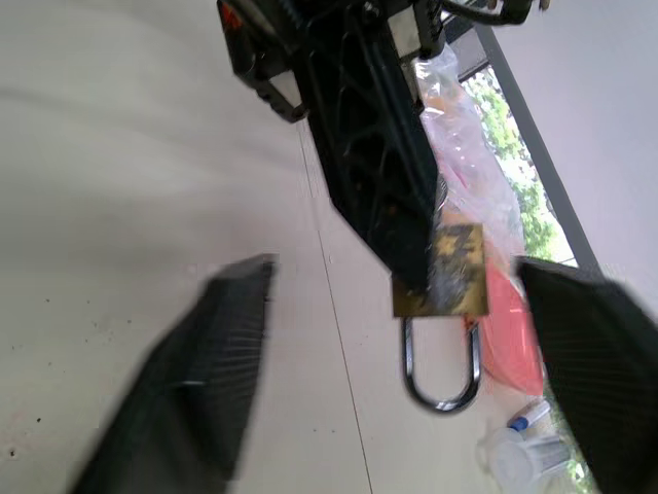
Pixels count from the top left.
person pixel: not in frame
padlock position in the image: (441, 272)
